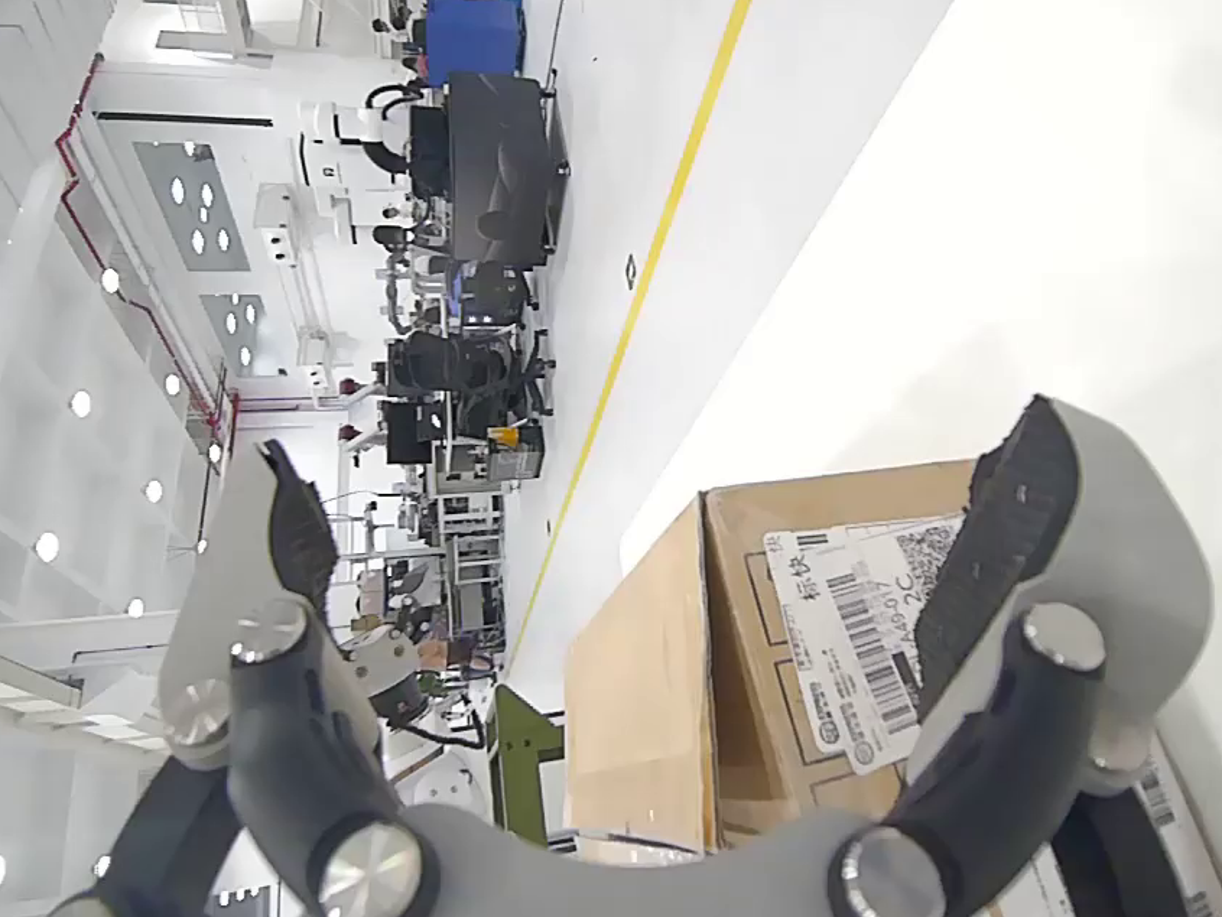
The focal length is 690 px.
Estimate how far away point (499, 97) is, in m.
3.507
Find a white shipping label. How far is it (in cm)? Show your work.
Location: (857, 626)
Endpoints: (860, 525), (882, 769)
Size in the image = √((882 − 860)² + (769 − 525)²) = 245 px
Actual size ≈ 8.5 cm
Depth = focal length × actual size ÷ size in the image = 690 × 8.5 ÷ 245 = 23.9 cm
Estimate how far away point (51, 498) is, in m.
5.156
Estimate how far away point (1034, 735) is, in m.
0.066
